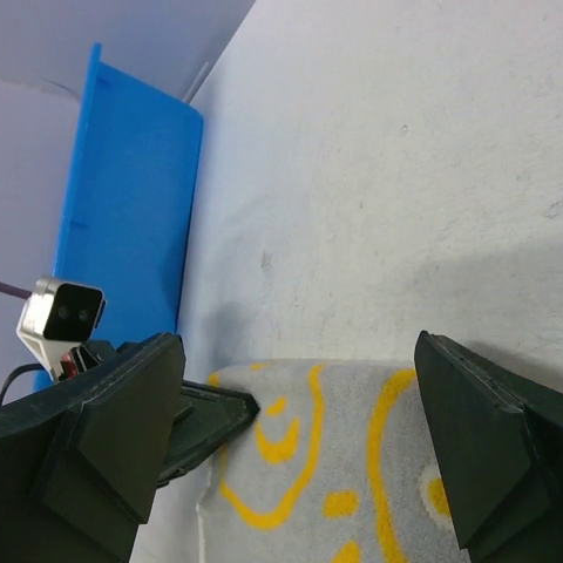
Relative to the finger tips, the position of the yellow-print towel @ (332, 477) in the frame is lower.
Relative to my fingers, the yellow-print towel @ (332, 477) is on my right.
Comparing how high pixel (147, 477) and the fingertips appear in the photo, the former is lower.
